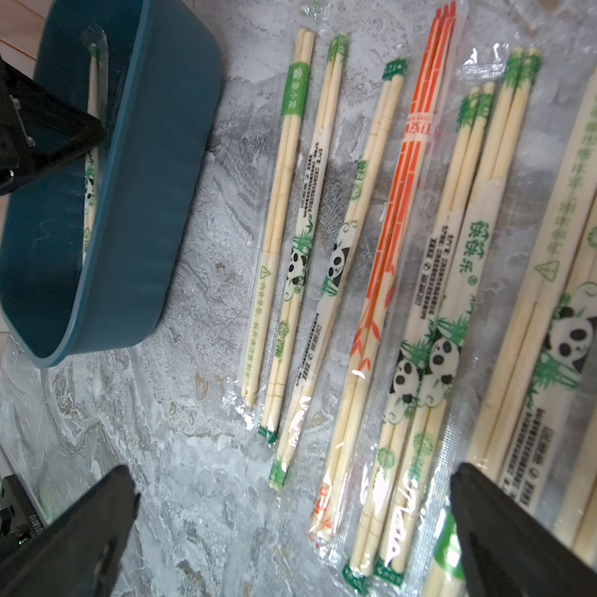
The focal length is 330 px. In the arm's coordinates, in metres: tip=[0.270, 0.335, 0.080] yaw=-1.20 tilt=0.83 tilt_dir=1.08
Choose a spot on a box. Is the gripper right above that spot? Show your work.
Box: pixel (127, 207)
Where the gripper would land: (385, 437)
Error right in the image ≈ -0.131 m
Error up in the image ≈ 0.110 m
Image right, in the arm's axes = (cos(yaw), sin(yaw)) = (cos(-1.20), sin(-1.20)) = (0.362, -0.932)
Image up, in the arm's axes = (-sin(yaw), cos(yaw)) = (0.932, 0.362)
Move = error right * image right + error up * image up = -0.131 * (0.362, -0.932) + 0.110 * (0.932, 0.362) = (0.055, 0.162) m
Goal = tip + move = (0.270, 0.335) + (0.055, 0.162) = (0.325, 0.497) m
Length of the move = sqrt(0.055^2 + 0.162^2) = 0.171 m
Lined up (within 0.02 m)? 0.171 >= 0.02, so no
